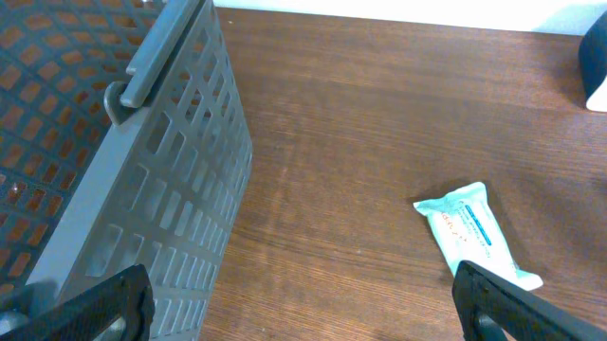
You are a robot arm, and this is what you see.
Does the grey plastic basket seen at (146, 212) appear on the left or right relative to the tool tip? left
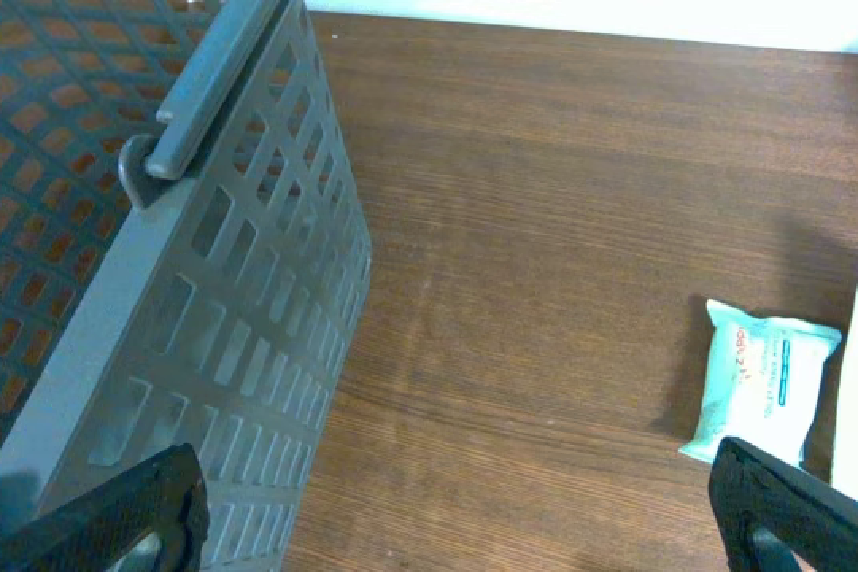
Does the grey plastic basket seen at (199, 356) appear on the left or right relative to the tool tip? left
